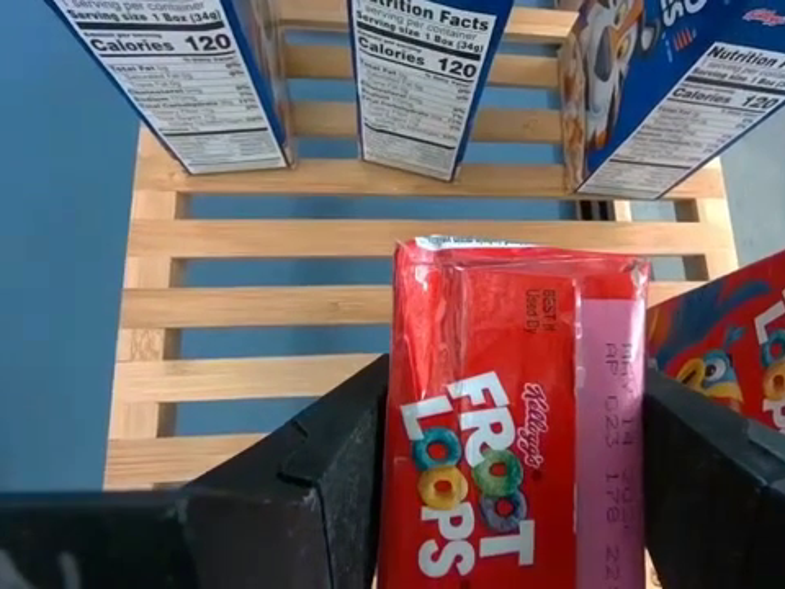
If you had to point to where the small red cardboard cereal box at pixel (512, 501) isn't, would you point left or right of centre? Left.
Which half of the photo would you search to find the part of the small red cardboard cereal box at pixel (512, 501), right or left? Right.
With pixel x increasing to the right, is the image centre's x minus the blue cereal box at pixel (185, 51)'s x-coordinate positive or negative? Positive.
